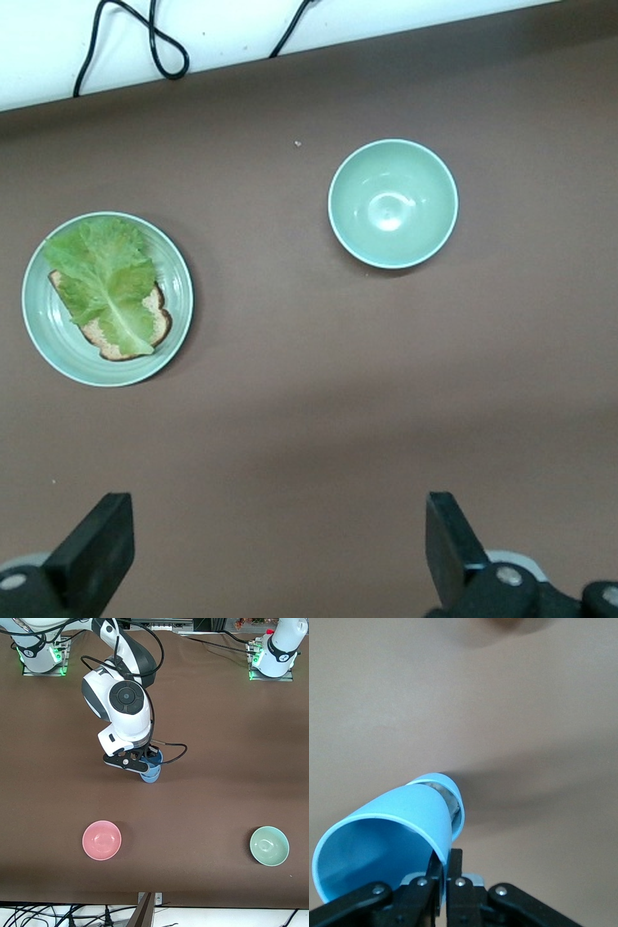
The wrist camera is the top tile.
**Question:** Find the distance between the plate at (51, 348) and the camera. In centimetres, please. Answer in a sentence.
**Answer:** Looking through the camera, the plate at (51, 348) is about 57.5 cm away.

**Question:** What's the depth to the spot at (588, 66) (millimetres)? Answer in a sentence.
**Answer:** The distance between the lens and the spot at (588, 66) is 560 mm.

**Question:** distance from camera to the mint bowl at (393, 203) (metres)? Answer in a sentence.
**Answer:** From where the picture was taken, the mint bowl at (393, 203) is about 0.561 m away.

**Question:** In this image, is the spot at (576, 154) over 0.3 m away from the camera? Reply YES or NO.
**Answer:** YES

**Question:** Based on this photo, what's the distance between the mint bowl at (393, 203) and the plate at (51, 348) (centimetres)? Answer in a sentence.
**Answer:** The direct distance between the mint bowl at (393, 203) and the plate at (51, 348) works out to 42.5 cm.

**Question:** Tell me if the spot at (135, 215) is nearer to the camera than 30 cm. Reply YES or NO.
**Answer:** NO

